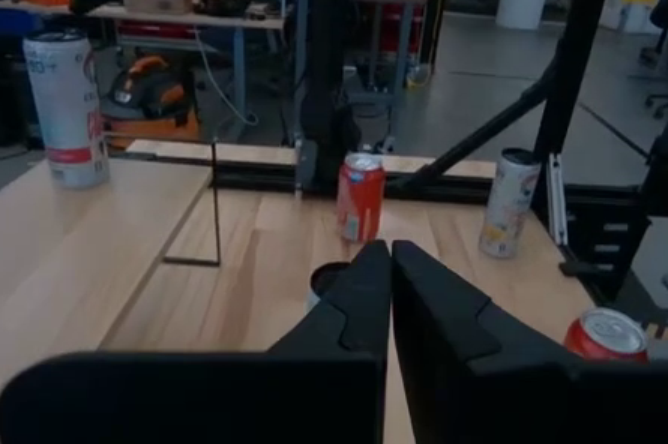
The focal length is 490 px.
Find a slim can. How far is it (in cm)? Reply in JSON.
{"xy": [59, 56], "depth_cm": 44.5}
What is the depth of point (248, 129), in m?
3.067
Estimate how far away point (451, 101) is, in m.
4.049
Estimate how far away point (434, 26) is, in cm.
423.1
